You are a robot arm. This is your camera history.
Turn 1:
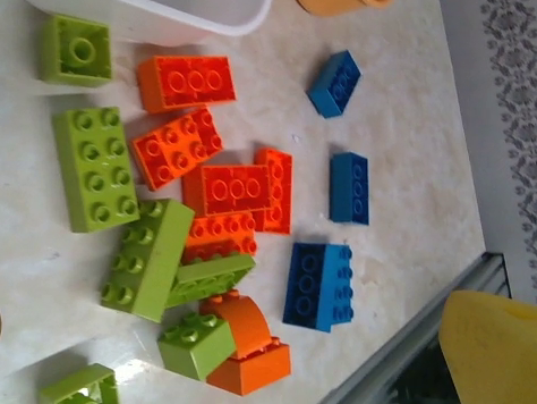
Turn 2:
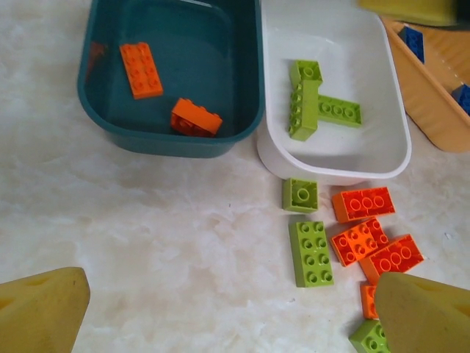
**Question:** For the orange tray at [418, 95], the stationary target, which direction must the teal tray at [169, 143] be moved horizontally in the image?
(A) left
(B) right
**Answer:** B

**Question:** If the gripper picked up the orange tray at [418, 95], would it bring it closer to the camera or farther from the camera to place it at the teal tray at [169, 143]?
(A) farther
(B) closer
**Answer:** B

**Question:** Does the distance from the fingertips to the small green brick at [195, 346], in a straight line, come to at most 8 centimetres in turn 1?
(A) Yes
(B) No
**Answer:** B

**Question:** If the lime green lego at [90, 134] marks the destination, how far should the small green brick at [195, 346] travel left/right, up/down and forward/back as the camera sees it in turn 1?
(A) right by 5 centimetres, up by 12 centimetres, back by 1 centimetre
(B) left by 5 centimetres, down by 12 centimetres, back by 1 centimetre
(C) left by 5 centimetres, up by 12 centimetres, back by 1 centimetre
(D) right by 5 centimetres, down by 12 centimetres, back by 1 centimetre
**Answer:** C

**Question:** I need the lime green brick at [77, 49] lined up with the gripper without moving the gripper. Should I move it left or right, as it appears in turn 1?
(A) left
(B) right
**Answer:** B

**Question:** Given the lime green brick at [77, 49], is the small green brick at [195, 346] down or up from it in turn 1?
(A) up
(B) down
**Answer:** B

